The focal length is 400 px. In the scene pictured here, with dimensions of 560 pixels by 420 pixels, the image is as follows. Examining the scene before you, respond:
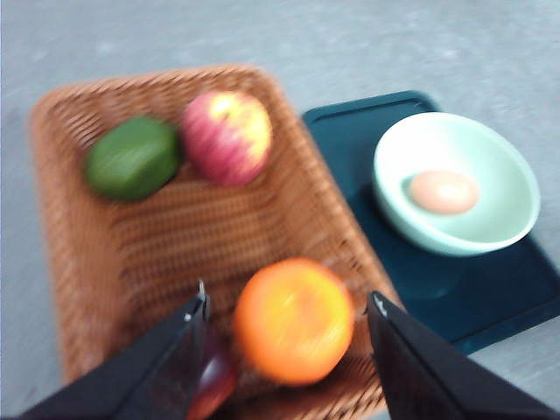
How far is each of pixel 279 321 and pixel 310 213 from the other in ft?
0.328

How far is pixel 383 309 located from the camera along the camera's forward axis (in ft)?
0.372

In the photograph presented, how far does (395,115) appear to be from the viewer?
1.459 feet

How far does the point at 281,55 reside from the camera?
1.560ft

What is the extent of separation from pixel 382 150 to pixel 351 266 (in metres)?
0.115

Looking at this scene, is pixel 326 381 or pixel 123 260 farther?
pixel 123 260

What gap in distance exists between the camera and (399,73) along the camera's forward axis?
0.491m

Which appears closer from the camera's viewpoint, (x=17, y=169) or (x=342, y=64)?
(x=17, y=169)

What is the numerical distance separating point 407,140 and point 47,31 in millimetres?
405

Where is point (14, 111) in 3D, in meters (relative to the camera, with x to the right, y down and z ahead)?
(-0.263, -0.093, 0.378)

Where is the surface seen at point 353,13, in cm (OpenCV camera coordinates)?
(8.4, -26.7, 54.4)

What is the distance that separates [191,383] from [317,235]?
0.671 ft

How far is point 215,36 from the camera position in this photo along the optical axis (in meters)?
0.477

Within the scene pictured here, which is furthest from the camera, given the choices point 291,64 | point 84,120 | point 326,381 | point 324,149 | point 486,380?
point 291,64

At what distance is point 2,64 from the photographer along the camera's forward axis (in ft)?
1.332

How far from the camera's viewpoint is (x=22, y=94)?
39.0cm

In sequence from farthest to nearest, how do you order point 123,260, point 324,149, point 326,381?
point 324,149, point 123,260, point 326,381

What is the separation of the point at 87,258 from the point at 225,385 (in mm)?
126

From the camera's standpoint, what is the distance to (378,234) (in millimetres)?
362

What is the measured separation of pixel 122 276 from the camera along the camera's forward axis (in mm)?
295

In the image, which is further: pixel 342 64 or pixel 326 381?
pixel 342 64

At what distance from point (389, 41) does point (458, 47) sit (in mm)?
98

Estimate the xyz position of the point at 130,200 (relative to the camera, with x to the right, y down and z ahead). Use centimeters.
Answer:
(-12.6, -0.7, 31.4)
